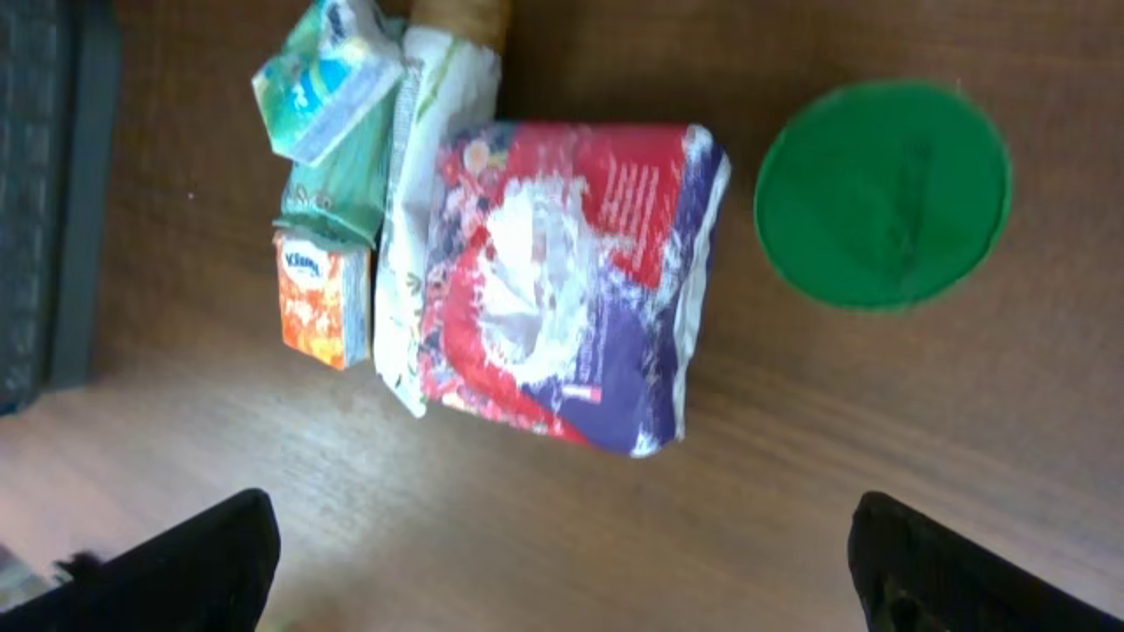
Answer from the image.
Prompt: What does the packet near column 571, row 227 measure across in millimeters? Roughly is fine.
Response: 125

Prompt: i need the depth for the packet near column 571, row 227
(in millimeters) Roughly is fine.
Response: 223

